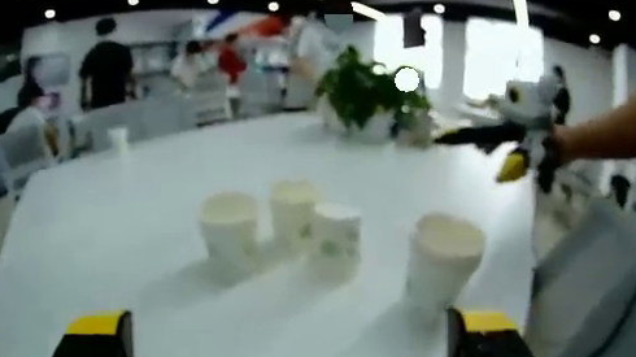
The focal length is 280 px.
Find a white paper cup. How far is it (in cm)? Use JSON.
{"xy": [230, 213], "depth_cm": 28.6}
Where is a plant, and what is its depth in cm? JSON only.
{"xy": [360, 90], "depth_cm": 78.7}
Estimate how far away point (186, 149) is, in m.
0.825
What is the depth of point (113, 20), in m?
1.690
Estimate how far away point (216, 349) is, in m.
0.218
